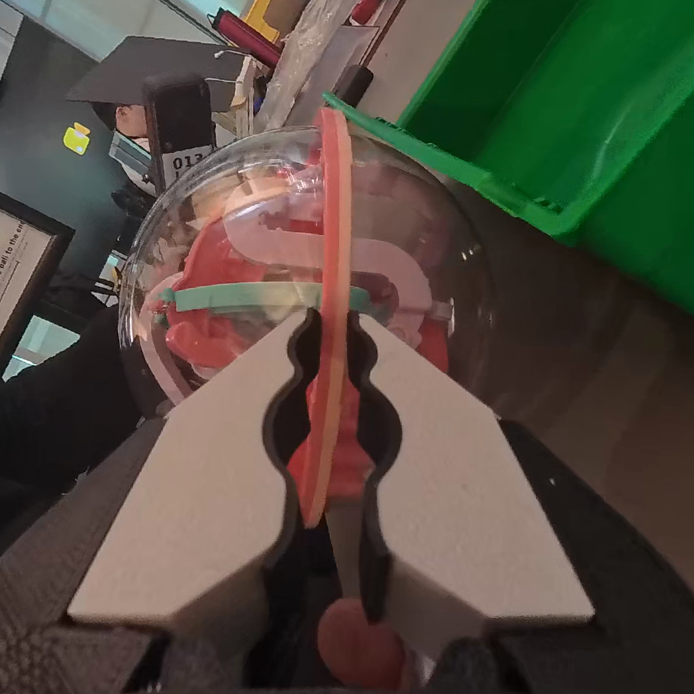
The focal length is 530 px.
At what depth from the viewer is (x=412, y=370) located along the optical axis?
0.107 metres

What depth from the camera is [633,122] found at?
24.2 cm

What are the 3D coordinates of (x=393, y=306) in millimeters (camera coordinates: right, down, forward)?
(14, -11, 159)

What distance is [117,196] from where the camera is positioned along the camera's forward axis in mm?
2302

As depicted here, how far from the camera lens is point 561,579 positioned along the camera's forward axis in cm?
6.7

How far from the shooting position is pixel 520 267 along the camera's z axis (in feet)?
0.863

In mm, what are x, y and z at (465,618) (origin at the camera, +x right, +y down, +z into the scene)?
(14, 33, 64)

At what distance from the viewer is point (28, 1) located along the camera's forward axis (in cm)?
436.1

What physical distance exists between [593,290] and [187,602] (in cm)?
20.4

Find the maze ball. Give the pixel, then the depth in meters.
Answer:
(249, 254), 0.158 meters

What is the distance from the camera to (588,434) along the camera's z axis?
190mm

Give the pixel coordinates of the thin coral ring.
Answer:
(335, 212)

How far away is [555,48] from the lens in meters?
0.326
